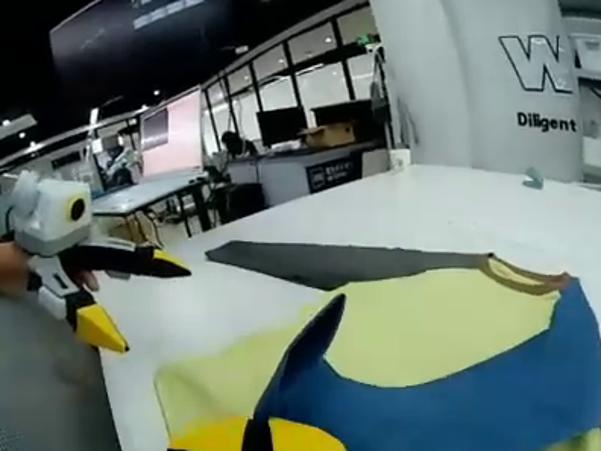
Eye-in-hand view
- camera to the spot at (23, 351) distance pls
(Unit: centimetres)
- About 19.0 cm.
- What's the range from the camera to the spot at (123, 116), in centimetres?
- About 471.3 cm.
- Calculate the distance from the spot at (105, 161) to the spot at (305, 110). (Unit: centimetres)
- Looks like 330.6 cm.
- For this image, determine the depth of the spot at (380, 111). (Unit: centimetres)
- Looks like 261.8 cm.
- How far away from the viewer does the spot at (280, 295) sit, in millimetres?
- Roughly 405 mm.
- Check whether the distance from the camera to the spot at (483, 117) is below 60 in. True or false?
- False.
